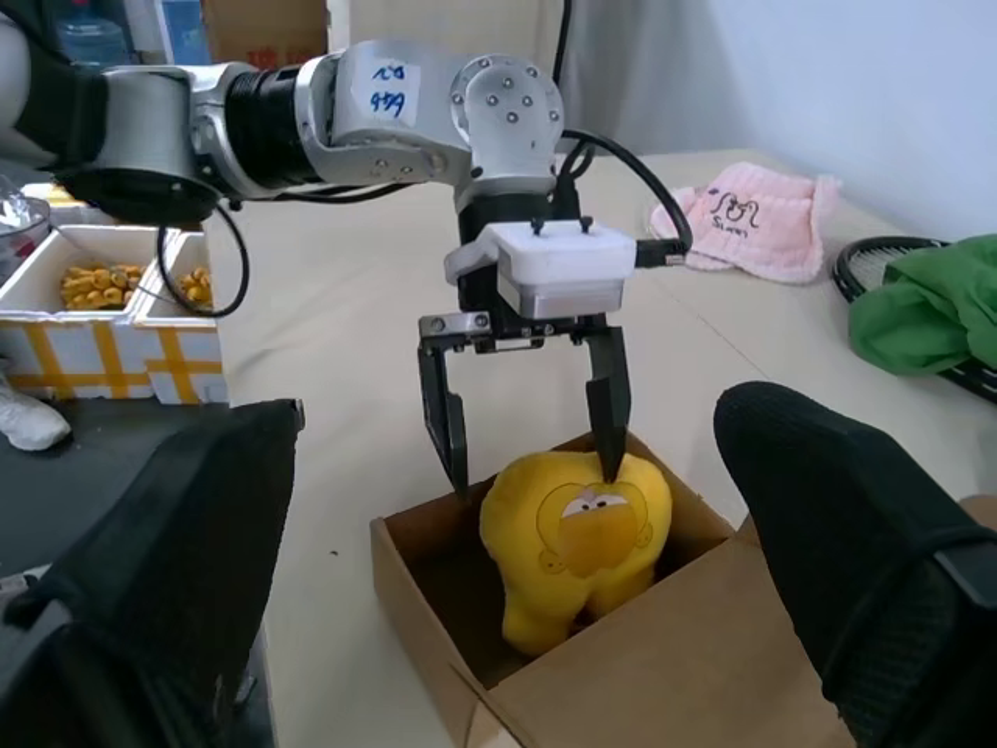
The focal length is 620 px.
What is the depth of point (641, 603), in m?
0.249
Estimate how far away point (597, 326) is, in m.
0.277
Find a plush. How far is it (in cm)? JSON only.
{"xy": [577, 541], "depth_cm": 26.8}
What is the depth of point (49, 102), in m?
0.271
